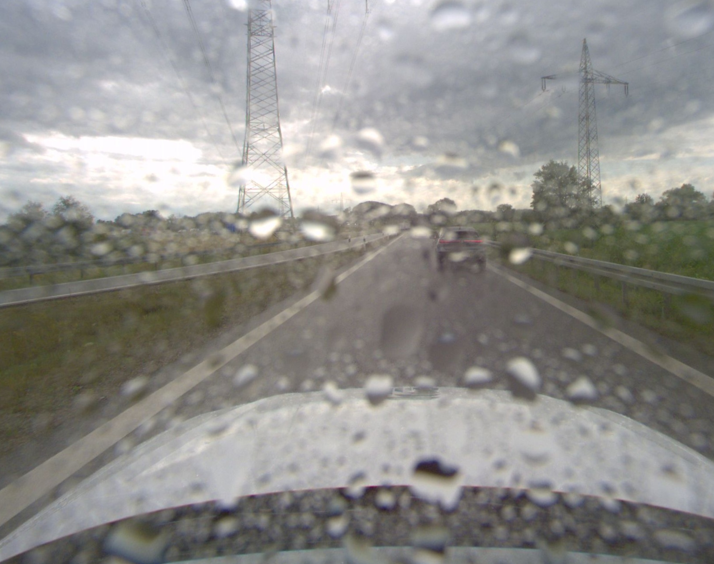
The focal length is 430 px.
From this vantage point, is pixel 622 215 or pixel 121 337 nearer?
pixel 121 337

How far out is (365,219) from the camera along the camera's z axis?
2903 cm

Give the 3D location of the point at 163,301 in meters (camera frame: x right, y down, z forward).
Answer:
(-4.43, 0.39, 10.69)

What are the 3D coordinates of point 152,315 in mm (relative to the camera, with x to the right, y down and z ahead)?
(-4121, 609, 9449)

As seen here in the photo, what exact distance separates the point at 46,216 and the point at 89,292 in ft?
220

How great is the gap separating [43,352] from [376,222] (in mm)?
23292

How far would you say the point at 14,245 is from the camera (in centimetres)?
6698

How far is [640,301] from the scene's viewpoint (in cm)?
732

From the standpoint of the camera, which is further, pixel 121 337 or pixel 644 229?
pixel 644 229

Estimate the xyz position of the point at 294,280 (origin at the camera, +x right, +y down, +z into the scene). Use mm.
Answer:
(-1799, -96, 13304)

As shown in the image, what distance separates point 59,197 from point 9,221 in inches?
264

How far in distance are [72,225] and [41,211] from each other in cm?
406

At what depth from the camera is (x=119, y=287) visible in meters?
12.9

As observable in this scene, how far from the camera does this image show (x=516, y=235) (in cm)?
2797

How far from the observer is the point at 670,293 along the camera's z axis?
6.48 meters

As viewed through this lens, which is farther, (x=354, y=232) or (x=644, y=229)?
(x=354, y=232)

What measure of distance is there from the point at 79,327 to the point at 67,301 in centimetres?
236

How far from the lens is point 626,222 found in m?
12.6

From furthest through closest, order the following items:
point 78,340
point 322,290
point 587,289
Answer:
1. point 322,290
2. point 587,289
3. point 78,340

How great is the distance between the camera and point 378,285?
11342 mm

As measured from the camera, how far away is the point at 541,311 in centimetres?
745

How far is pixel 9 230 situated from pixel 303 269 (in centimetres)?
6755

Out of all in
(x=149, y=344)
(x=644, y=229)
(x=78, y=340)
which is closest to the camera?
(x=149, y=344)
